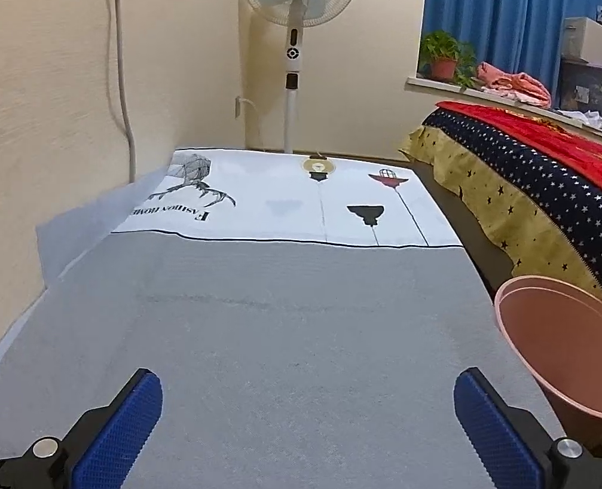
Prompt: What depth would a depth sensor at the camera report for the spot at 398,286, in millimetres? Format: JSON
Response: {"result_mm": 380}

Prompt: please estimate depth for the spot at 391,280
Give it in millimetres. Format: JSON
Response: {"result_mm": 390}

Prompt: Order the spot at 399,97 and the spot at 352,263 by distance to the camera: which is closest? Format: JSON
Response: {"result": "spot at 352,263"}

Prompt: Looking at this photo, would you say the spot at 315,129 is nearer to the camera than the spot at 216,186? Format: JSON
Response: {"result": false}

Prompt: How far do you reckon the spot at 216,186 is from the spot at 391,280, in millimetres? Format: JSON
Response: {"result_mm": 344}

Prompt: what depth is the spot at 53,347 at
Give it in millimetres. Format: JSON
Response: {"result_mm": 255}

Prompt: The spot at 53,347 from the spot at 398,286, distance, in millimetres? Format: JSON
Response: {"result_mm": 343}

